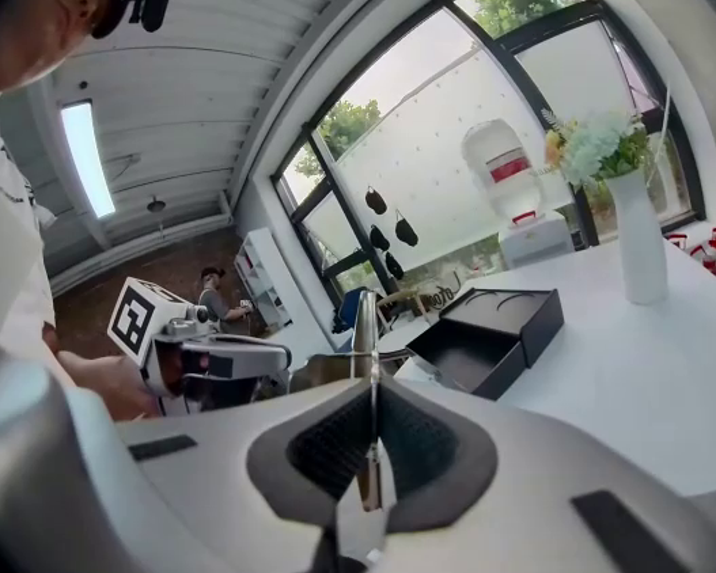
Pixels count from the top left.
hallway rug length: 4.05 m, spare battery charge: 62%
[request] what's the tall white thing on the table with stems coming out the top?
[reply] a flower vase
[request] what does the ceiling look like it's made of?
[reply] It looks like ribbed metal sheeting painted white.
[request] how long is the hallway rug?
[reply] 4.05 m
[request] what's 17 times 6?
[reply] 102
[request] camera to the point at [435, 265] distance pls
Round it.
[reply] 1.7 m.
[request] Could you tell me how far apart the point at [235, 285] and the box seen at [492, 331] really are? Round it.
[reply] 3.4 m.
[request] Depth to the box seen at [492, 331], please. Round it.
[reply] 0.3 m.
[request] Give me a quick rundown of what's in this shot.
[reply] A gripper's jaws are in the foreground by a white table with an open black box and a vase of flowers, with a water dispenser, big windows, a second device with a square black-and-white marker, and a person in the background.
